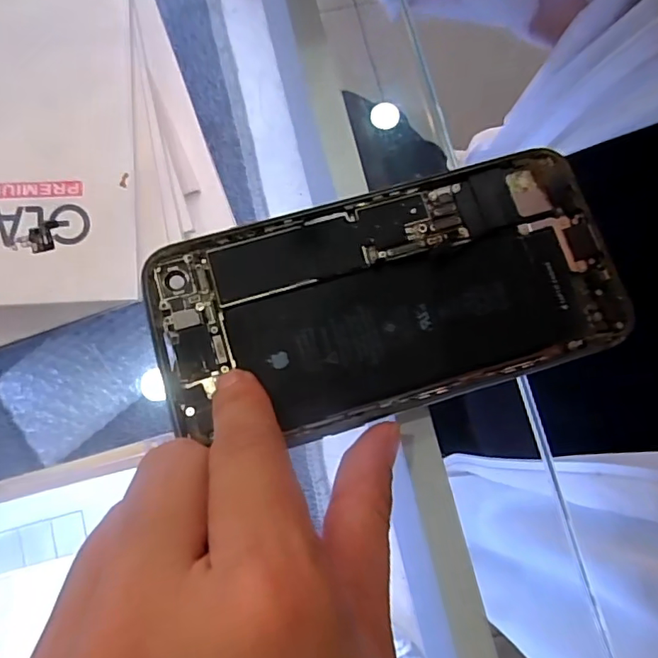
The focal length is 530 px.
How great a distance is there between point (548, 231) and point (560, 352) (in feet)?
0.124

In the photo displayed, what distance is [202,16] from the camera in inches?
19.82

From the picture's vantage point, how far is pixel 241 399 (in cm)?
13.4

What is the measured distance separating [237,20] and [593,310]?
48.0 cm

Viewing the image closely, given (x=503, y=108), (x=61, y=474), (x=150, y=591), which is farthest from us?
(x=503, y=108)

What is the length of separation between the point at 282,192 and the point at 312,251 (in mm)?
328

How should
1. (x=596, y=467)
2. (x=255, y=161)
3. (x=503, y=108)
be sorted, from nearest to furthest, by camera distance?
(x=596, y=467)
(x=255, y=161)
(x=503, y=108)

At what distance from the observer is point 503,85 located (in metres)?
0.587

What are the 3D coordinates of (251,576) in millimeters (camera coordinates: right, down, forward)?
(-12, 38, 82)

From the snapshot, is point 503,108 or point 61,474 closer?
point 61,474

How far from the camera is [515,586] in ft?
0.876

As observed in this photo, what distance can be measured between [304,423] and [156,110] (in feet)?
1.140

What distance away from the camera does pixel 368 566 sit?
120 millimetres

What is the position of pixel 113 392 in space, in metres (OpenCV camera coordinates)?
(-0.169, 0.049, 0.414)

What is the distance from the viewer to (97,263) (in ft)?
1.219

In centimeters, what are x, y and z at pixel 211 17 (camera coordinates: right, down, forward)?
(-11.2, -29.7, 50.4)

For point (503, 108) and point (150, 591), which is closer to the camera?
point (150, 591)

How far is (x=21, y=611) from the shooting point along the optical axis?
23.2cm

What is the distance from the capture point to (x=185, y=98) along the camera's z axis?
0.431 meters

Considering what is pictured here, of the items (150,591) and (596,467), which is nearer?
(150,591)

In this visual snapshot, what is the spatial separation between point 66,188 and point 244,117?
0.182 m

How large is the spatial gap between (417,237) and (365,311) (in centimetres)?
2.9

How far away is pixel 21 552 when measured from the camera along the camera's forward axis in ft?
0.794
